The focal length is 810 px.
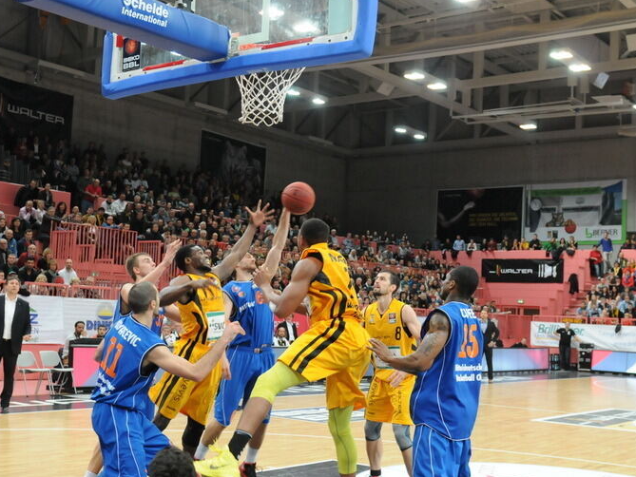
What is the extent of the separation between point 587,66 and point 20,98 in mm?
18430

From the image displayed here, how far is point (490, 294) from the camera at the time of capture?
35444 millimetres

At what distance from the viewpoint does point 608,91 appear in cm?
3555

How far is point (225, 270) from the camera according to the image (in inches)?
273

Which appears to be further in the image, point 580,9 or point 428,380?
point 580,9

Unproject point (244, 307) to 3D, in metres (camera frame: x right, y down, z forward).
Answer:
(-0.66, 0.62, 7.32)

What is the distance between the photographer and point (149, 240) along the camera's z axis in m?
21.1

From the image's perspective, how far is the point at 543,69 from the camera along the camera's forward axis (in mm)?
28354

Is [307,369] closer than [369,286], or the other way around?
[307,369]

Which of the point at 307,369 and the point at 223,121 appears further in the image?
the point at 223,121

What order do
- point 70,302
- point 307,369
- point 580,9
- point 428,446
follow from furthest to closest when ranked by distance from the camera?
point 580,9
point 70,302
point 307,369
point 428,446

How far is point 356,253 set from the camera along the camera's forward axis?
106ft

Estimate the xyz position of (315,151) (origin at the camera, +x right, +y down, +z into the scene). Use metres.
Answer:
(-0.15, -4.32, 40.51)

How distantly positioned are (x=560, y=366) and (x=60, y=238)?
56.7 ft

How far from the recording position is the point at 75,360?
47.8ft

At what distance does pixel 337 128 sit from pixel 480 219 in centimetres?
855

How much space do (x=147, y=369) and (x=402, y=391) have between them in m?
2.91

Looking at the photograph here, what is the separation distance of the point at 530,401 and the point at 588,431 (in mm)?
4528

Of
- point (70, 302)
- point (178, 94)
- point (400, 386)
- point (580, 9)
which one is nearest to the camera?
point (400, 386)

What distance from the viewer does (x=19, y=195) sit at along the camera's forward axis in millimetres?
21516

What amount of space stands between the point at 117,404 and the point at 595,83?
88.3 ft

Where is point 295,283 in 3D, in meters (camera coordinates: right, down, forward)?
(-0.16, 0.32, 5.77)

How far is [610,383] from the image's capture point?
908 inches
